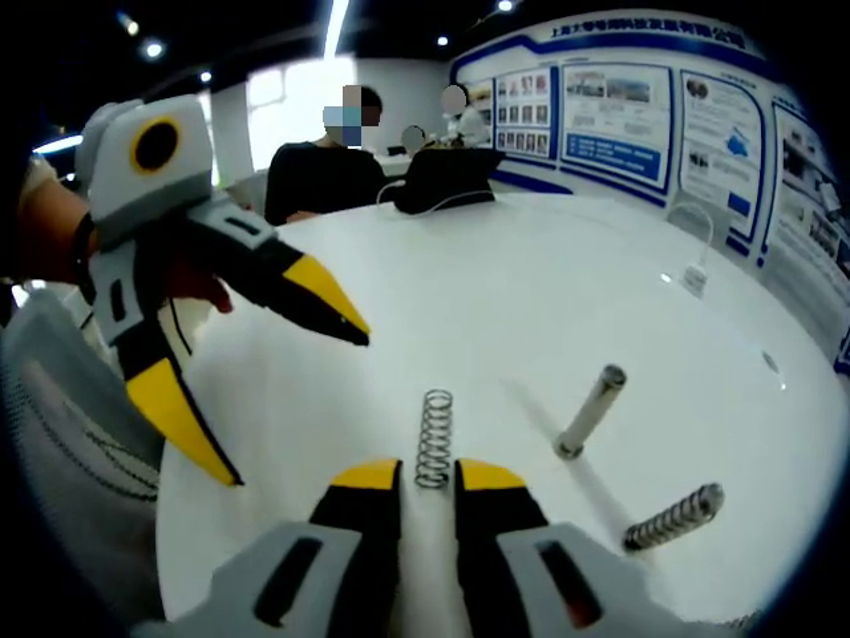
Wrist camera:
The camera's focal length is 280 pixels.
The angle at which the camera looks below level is 36 degrees.
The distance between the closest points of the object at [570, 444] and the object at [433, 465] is 55 mm.
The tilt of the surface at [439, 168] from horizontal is 73 degrees.
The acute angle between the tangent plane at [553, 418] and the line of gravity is 90 degrees.
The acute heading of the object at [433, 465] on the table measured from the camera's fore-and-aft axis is 7 degrees.
